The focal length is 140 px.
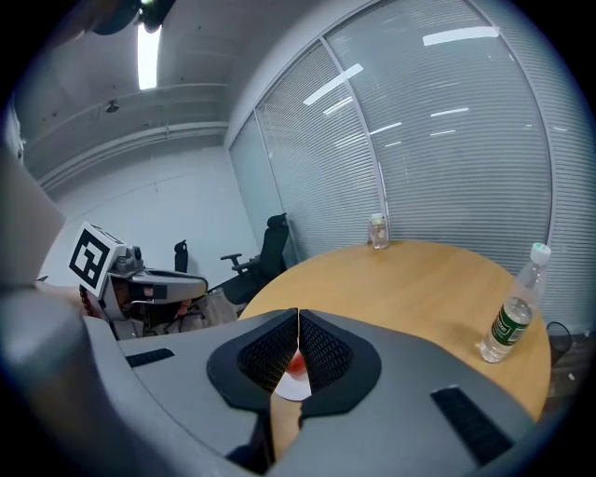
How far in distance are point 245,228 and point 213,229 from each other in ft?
1.725

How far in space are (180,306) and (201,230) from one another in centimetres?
229.9

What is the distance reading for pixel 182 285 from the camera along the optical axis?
14.5 cm

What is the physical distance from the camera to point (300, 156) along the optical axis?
113.8cm

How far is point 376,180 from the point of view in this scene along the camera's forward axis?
2.580 feet

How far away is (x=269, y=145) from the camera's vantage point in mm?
1353

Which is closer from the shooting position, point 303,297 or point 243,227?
point 303,297

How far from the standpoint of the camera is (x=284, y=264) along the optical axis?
1.767 meters

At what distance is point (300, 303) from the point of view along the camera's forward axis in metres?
0.454

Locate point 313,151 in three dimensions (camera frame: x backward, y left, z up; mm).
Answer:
(-1030, -112, 704)

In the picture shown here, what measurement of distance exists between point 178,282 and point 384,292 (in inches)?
19.40

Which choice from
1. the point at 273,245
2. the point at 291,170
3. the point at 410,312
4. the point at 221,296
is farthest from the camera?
the point at 221,296

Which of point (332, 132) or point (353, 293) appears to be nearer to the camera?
point (353, 293)

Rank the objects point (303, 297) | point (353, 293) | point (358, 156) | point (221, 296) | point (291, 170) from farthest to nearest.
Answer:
1. point (221, 296)
2. point (291, 170)
3. point (358, 156)
4. point (303, 297)
5. point (353, 293)

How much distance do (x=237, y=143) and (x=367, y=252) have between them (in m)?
2.314

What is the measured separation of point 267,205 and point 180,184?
1551 millimetres

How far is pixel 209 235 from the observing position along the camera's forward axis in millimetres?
2040

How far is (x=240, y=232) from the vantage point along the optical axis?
7.534 ft

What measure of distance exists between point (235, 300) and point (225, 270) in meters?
1.332

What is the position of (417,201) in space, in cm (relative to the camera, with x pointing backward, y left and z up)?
(-65.5, -67.7, 21.1)

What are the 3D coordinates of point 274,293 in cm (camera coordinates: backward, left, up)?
(-55.7, 10.5, -22.6)

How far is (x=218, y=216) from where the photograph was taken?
2.105 metres

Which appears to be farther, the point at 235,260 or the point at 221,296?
the point at 221,296
